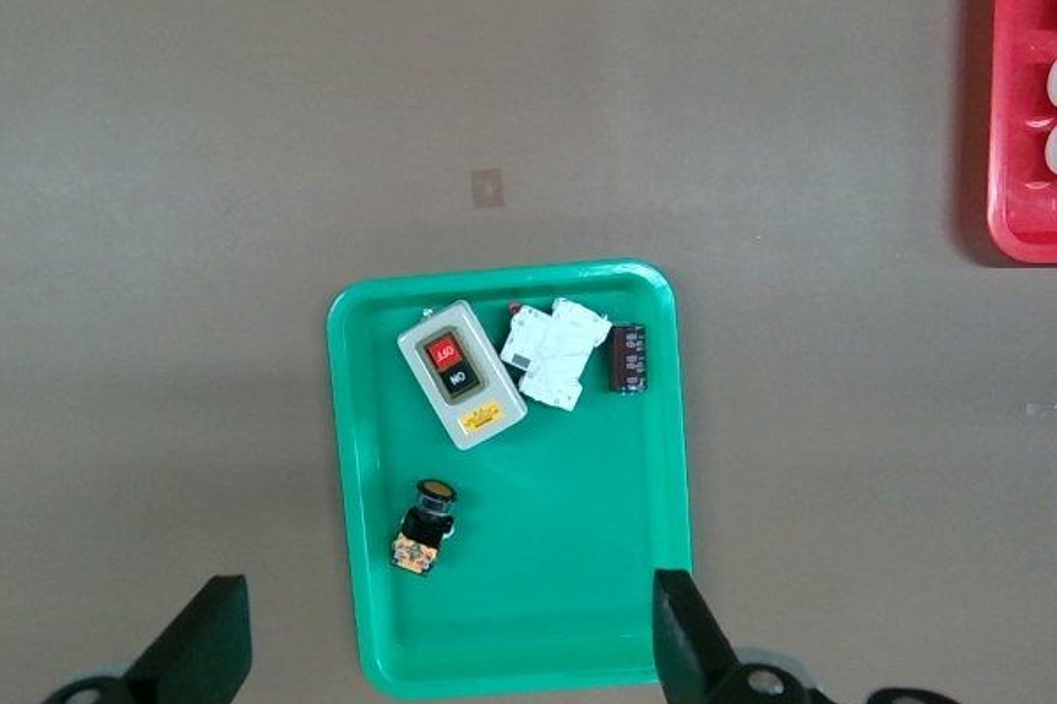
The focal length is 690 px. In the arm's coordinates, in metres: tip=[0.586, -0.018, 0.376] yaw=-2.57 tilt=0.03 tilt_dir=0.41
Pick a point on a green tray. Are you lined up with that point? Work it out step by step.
Green tray: pixel (572, 505)
Going straight down, the gripper lands at: (498, 375)
Error right in the picture: about 0.056 m
Error up in the picture: about -0.114 m
Picture right, in the arm's axes = (cos(yaw), sin(yaw)) = (cos(-2.57), sin(-2.57)) = (-0.841, -0.541)
Picture up, in the arm's axes = (-sin(yaw), cos(yaw)) = (0.541, -0.841)
Move = error right * picture right + error up * picture up = 0.056 * (-0.841, -0.541) + (-0.114) * (0.541, -0.841) = (-0.109, 0.066) m
New position = tip + move = (0.586, -0.018) + (-0.109, 0.066) = (0.477, 0.048) m
Distance to move = sqrt((-0.109)^2 + 0.066^2) = 0.127 m
Lined up (within 0.02 m)? 0.127 >= 0.02, so no
